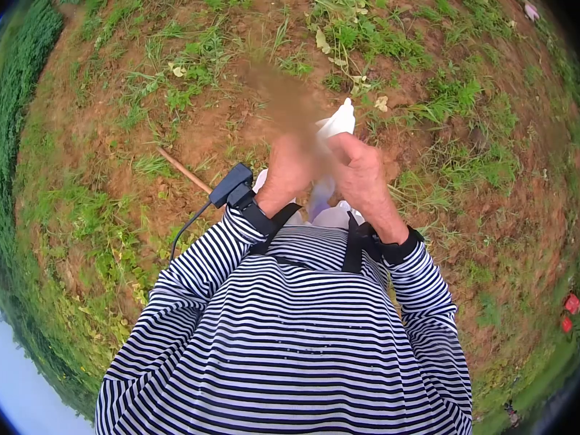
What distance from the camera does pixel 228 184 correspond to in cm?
29.4

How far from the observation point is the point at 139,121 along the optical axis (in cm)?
105.3

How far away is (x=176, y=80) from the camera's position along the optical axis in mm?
953

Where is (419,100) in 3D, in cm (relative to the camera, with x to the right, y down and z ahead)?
(69.6, -61.1, 92.6)

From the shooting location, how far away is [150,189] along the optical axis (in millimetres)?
1217

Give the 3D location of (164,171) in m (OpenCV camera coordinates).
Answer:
(-0.753, -0.274, 1.171)

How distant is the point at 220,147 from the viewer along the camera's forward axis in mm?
1143

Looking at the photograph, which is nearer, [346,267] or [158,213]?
[346,267]

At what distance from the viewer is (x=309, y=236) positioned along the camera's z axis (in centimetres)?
38.2

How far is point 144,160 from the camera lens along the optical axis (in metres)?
1.150

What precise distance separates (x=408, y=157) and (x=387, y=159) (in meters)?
0.131

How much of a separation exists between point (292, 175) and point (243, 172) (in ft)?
0.228

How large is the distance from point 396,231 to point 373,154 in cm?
10.2

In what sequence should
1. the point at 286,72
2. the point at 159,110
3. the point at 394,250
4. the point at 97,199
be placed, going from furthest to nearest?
1. the point at 97,199
2. the point at 159,110
3. the point at 286,72
4. the point at 394,250

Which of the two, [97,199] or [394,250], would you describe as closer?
[394,250]

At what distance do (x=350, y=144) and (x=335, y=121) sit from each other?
62 mm

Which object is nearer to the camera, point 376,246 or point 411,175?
point 376,246

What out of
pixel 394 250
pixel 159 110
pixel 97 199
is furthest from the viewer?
pixel 97 199

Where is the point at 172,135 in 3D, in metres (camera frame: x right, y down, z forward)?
(-0.678, -0.473, 1.100)

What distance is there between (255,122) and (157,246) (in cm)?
106.0

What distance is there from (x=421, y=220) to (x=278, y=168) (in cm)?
106.3

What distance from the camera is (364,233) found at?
0.323m

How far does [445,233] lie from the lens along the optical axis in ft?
3.430
